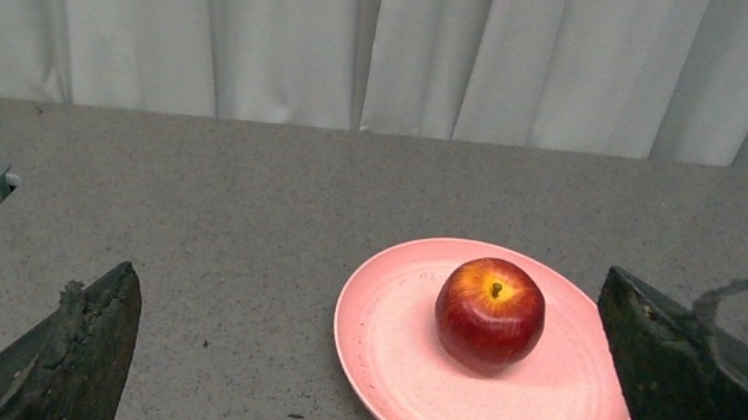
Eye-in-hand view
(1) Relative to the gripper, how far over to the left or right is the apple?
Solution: 11.5 centimetres right
